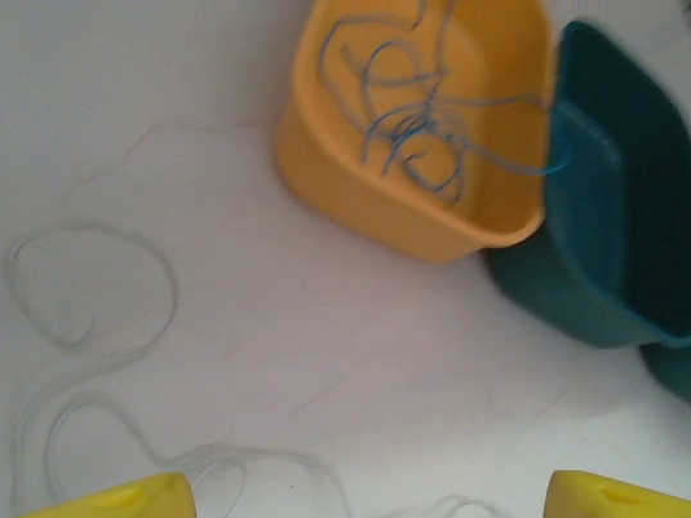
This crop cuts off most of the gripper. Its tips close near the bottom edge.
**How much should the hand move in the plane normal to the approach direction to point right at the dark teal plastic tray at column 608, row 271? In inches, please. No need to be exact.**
right by 8 in; down by 3 in

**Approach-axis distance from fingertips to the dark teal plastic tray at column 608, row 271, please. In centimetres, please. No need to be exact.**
32 cm

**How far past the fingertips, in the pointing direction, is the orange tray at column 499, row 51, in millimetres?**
379 mm

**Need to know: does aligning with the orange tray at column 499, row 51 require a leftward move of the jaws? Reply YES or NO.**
NO

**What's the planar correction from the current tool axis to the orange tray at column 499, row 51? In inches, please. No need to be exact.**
right by 4 in; up by 3 in

